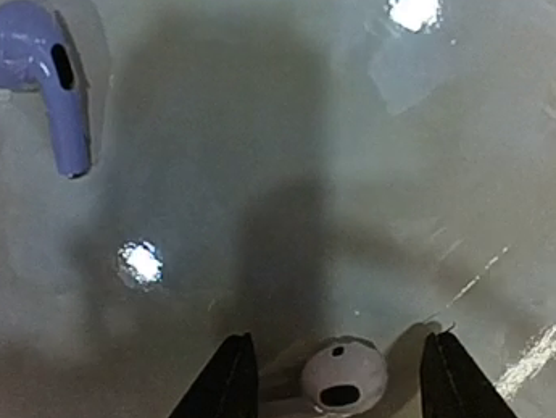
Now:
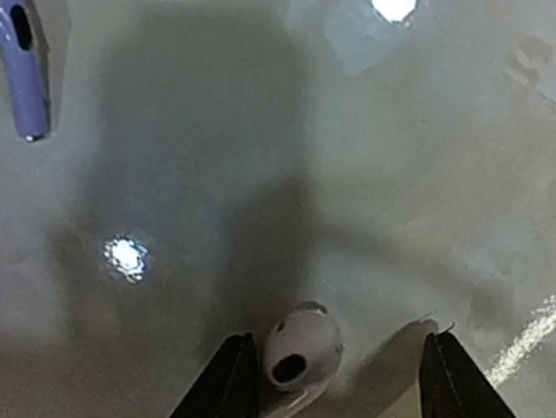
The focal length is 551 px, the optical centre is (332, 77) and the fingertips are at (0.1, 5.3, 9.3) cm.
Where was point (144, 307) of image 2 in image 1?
[162, 318]
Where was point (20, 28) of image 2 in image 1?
[61, 68]
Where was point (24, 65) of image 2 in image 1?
[66, 104]
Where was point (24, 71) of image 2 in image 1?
[66, 110]
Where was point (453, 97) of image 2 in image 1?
[493, 135]
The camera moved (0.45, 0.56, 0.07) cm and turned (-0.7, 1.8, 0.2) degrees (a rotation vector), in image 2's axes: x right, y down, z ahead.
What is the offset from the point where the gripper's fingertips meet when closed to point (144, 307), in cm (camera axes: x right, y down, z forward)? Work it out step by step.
In image 1: (162, 318)
Lens distortion: too large to triangulate
Depth by eye ≈ 9.4 cm
Right of the camera ≈ -3.6 cm
Down from the camera ≈ 4.4 cm
From the fingertips = (right, down, depth) - fingertips = (-3.6, 4.4, 9.4) - (0.1, 5.3, 9.3) = (-3.7, -0.9, 0.1) cm
Would closing now pinch that exact spot? maybe
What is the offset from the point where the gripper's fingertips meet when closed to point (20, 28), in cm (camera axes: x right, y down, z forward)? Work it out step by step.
In image 1: (61, 68)
Lens distortion: too large to triangulate
Depth by eye ≈ 8.1 cm
Right of the camera ≈ -5.2 cm
Down from the camera ≈ -0.8 cm
From the fingertips = (right, down, depth) - fingertips = (-5.2, -0.8, 8.1) - (0.1, 5.3, 9.3) = (-5.3, -6.1, -1.2) cm
Would closing now pinch that exact spot? no
